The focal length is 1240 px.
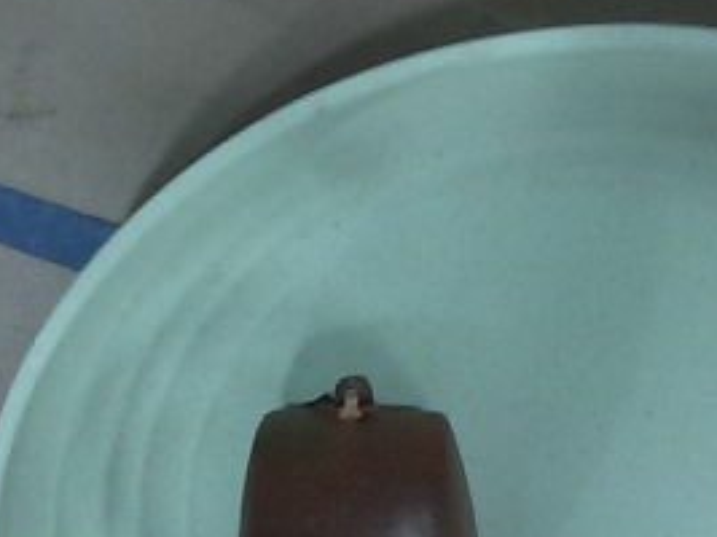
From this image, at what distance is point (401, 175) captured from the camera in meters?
0.196

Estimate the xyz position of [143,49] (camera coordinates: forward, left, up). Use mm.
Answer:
(196, 34, 35)

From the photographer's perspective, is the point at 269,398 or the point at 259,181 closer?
the point at 259,181

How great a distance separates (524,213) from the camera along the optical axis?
200 millimetres

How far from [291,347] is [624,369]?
56mm

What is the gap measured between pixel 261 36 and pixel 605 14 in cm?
5.4

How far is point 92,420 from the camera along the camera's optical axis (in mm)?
210

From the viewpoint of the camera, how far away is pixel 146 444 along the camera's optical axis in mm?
218

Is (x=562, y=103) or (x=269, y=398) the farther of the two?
(x=269, y=398)

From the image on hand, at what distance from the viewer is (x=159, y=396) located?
214 mm

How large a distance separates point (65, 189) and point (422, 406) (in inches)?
2.78

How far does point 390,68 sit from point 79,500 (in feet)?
0.319

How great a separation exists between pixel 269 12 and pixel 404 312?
0.179 feet

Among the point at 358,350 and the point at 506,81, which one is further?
the point at 358,350

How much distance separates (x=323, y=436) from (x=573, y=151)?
59mm

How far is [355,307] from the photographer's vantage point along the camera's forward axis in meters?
0.209

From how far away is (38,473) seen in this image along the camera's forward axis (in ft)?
0.675

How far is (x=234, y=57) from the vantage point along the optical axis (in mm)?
196

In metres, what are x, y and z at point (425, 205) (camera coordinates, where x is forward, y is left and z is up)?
(0.200, -0.011, 0.010)

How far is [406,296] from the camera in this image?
208mm

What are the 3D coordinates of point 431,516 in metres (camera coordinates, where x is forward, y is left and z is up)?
(0.190, -0.011, -0.037)
